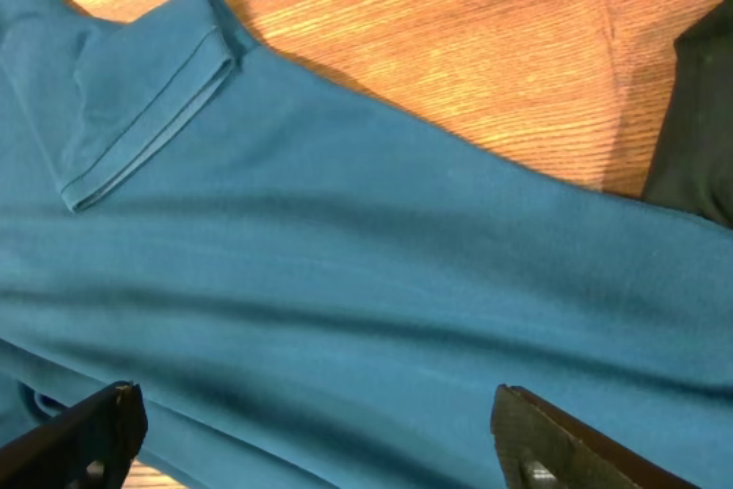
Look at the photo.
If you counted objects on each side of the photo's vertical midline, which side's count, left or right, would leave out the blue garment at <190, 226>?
Right.
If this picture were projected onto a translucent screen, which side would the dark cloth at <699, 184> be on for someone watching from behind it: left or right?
Left.
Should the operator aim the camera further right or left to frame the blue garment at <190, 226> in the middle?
Left.
